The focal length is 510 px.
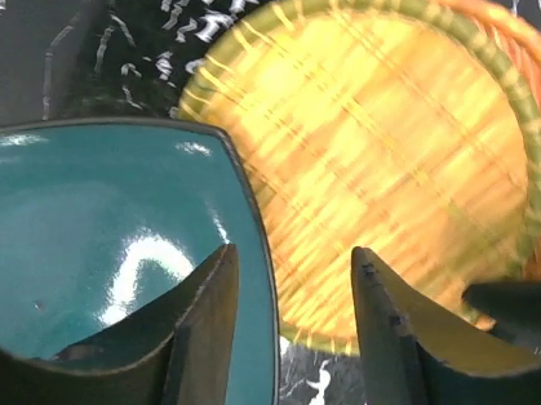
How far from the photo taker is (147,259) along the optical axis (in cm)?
24.4

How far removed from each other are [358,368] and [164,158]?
16.3 cm

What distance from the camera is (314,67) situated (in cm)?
23.4

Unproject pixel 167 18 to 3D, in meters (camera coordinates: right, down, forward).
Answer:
(-0.053, -0.095, 0.262)

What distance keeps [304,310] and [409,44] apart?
0.462 feet

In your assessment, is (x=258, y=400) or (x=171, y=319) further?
(x=258, y=400)

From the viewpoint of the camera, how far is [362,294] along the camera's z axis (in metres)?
0.12

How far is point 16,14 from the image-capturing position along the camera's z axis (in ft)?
0.84

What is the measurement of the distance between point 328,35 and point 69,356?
0.19m

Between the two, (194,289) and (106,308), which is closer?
(194,289)

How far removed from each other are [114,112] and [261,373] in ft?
0.50

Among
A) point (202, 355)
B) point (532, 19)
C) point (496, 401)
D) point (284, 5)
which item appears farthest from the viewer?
point (532, 19)

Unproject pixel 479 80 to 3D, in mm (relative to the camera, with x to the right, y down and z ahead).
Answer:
(92, -54, 215)

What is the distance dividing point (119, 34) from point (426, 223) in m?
0.18

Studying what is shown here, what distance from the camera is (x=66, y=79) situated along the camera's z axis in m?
0.26

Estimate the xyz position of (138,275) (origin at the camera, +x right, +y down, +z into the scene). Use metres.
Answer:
(-0.063, 0.035, 0.246)

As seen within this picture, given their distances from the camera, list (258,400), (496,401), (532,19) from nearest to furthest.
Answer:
(496,401) → (258,400) → (532,19)

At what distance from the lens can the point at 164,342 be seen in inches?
3.15

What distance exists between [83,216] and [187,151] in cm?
6.0

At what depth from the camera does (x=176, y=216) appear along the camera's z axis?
237mm

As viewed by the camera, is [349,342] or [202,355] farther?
[349,342]

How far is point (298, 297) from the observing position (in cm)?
26.1

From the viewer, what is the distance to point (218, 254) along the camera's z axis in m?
0.14
